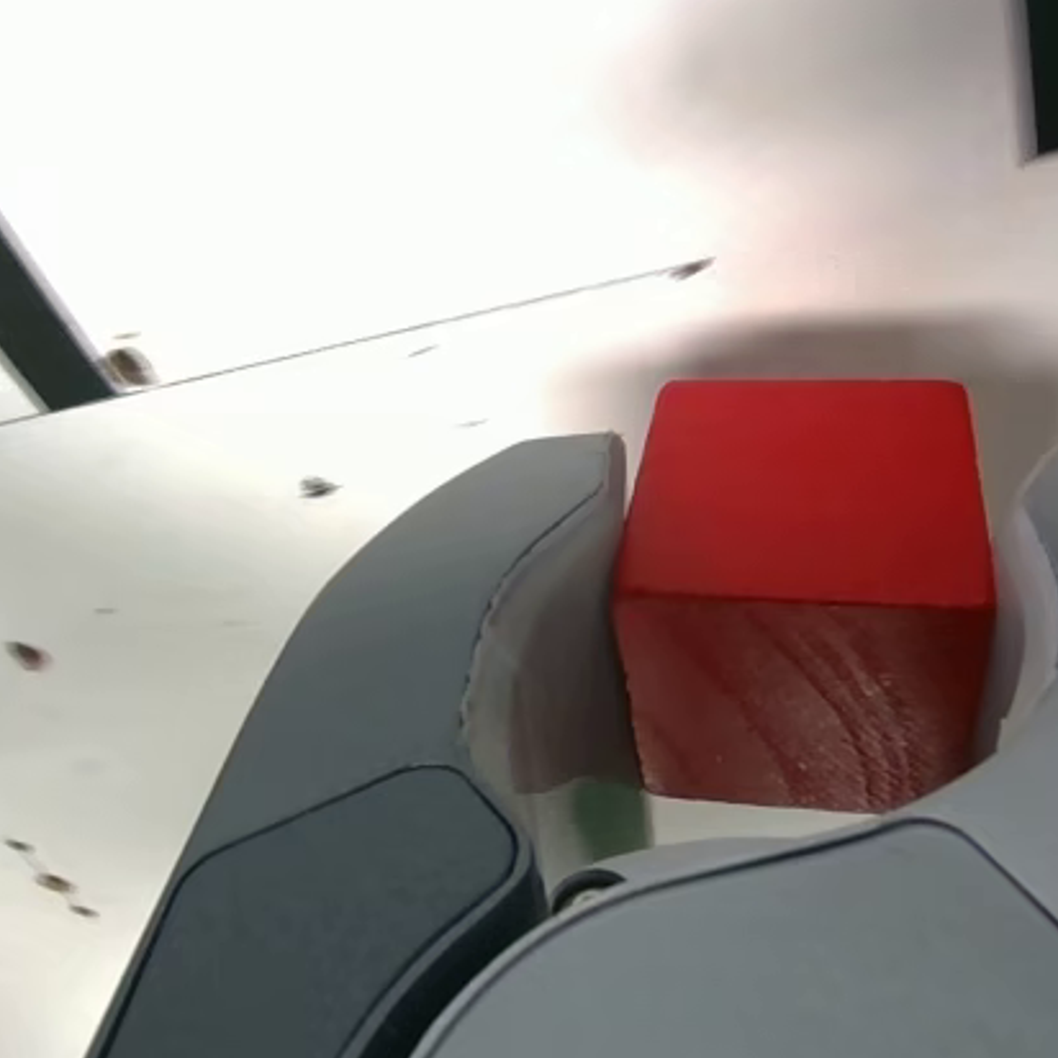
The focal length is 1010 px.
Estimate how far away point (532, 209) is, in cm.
16.1
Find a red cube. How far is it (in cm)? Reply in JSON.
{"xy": [802, 607], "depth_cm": 10.6}
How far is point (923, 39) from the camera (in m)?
0.138
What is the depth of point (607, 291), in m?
0.168
